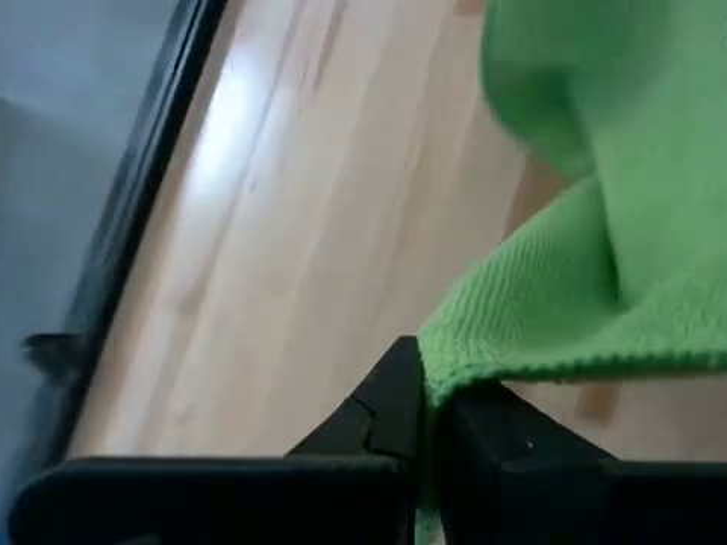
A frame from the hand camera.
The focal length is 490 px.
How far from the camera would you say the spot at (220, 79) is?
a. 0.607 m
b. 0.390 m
b.
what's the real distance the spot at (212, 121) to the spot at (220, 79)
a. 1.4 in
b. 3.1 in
a.
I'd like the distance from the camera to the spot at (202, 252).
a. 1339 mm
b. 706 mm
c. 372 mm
c.
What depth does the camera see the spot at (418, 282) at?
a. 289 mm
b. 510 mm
a.
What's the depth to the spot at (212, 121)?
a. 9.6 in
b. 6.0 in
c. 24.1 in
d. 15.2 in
d.
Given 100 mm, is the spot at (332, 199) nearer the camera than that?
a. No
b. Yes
a.
